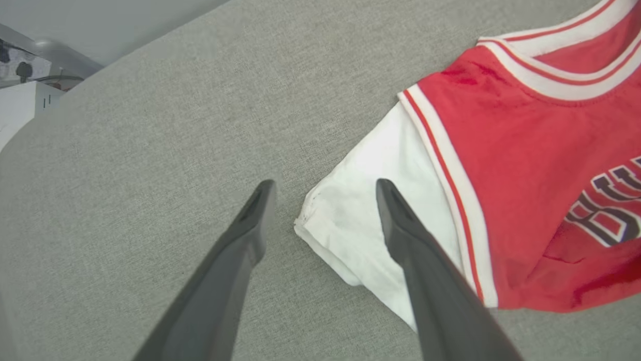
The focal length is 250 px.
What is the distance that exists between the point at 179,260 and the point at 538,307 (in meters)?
0.26

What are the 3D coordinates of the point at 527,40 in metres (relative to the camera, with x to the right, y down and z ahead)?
(0.161, -0.109, 0.187)

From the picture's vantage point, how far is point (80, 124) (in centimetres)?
21.7

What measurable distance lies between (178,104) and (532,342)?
328 millimetres

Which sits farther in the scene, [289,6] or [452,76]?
[289,6]

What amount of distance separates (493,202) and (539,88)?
93mm

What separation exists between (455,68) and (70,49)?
0.58 metres

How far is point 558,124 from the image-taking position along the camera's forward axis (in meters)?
0.17

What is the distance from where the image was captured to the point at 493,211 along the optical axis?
0.550 ft

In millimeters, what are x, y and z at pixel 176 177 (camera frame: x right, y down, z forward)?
(-115, -2, 198)

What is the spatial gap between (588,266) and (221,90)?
0.29 metres

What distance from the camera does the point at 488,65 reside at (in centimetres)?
17.4

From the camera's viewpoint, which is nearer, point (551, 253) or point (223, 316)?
point (223, 316)

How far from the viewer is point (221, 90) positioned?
0.667ft

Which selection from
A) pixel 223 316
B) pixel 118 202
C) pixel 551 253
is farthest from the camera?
pixel 118 202

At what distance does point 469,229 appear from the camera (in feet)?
0.56

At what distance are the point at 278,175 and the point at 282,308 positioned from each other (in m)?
0.10

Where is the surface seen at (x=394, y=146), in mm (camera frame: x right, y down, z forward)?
(53, -24, 182)

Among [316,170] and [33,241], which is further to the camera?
[33,241]

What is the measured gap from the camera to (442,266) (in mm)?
66

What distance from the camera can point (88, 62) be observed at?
43.2cm

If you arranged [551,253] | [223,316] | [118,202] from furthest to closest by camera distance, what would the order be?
[118,202]
[551,253]
[223,316]

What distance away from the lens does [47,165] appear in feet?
0.71
